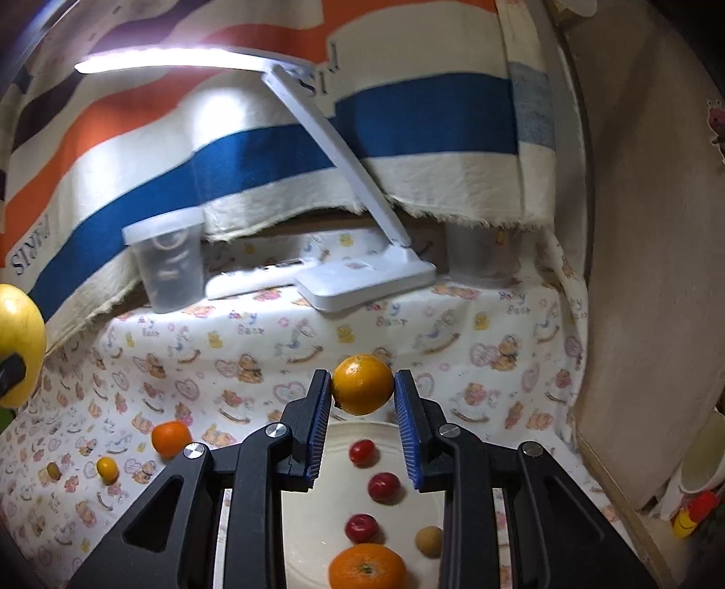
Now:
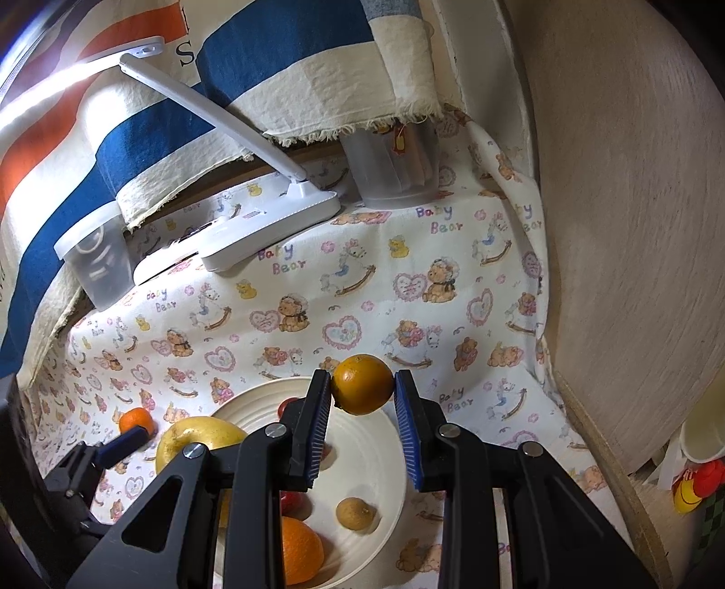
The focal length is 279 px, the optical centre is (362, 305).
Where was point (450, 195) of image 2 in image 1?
[521, 283]
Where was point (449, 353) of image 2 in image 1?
[503, 413]
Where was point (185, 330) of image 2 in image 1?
[263, 358]
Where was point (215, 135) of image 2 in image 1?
[319, 177]
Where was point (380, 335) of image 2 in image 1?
[449, 393]
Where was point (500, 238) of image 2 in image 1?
[553, 323]
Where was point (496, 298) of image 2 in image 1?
[542, 371]
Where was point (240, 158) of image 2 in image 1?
[342, 208]
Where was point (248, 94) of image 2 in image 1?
[396, 159]
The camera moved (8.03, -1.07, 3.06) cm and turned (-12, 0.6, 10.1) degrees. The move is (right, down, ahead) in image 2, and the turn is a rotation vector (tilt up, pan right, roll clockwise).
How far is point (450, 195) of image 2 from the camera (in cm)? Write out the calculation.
Same point in image 1: (521, 283)
Lens distortion: too large to triangulate
Estimated depth ~ 22.4 cm
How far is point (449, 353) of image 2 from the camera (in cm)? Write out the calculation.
Same point in image 1: (503, 413)
Lens distortion: too large to triangulate
Estimated depth ~ 23.5 cm
